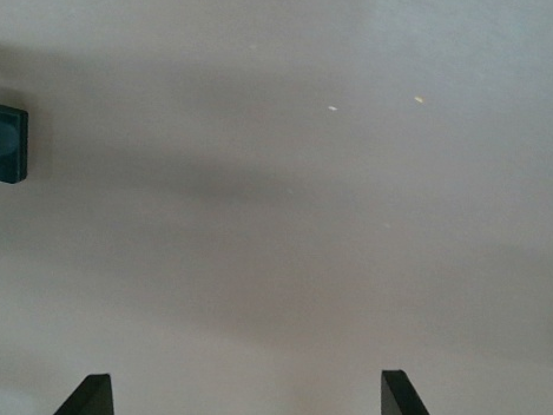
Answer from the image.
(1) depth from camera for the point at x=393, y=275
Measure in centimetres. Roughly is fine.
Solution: Close to 51 cm.
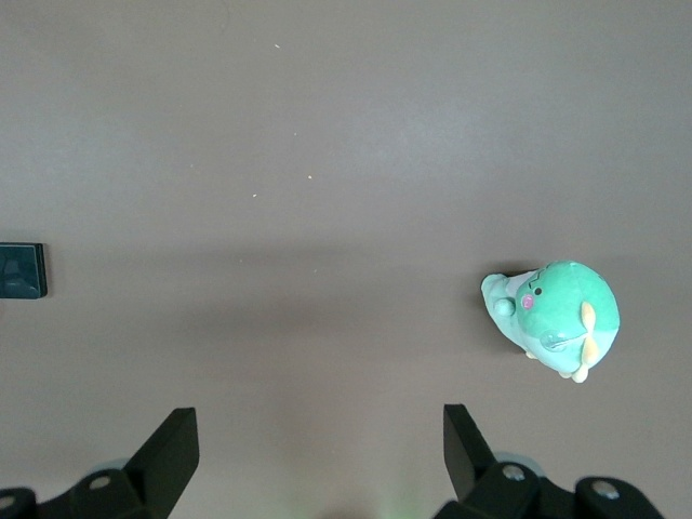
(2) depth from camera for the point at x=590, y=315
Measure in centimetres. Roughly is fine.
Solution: Close to 42 cm.
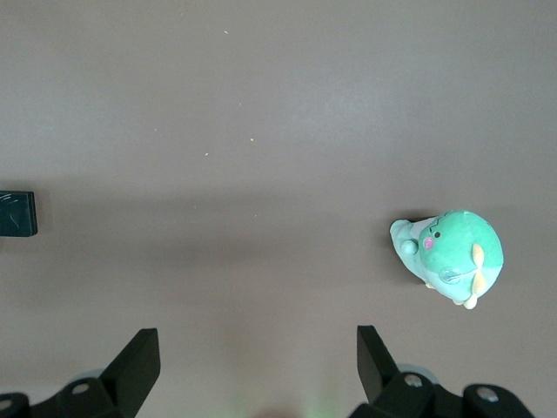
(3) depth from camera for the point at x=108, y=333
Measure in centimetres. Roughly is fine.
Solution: Close to 67 cm.
